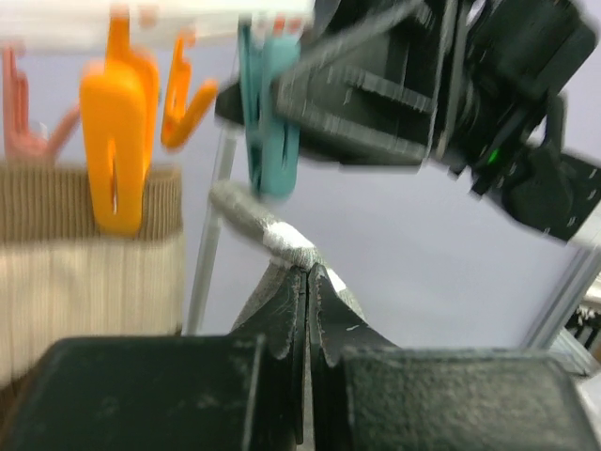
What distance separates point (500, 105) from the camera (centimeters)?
24.9 cm.
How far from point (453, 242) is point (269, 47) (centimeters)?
58.8 cm.
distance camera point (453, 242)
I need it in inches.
25.1 in.
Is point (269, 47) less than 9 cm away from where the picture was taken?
Nope.
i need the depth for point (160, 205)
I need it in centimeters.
13.1 cm.
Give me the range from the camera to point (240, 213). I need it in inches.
5.7 in.
